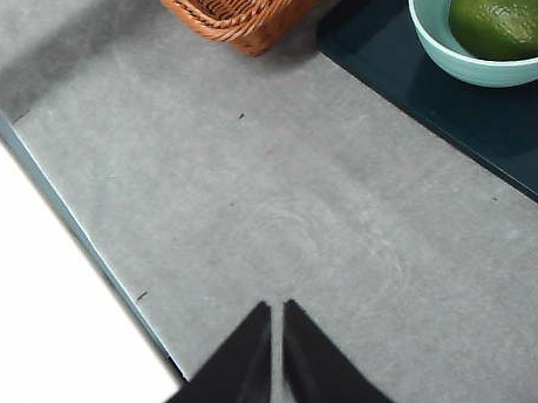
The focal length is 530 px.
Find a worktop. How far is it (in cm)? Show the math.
Pixel: (277, 206)
Endpoints: (178, 363), (370, 90)
Apparent size = √((370 - 178)² + (363 - 90)²) = 334 px
Physical size ≈ 24.1 cm
Distance = focal length · physical size / apparent size = 530 · 24.1 / 334 = 38.2 cm
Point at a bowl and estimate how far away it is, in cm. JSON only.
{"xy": [441, 24], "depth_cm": 38.3}
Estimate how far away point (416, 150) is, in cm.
37.4
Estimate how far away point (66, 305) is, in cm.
38.8
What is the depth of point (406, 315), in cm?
32.7
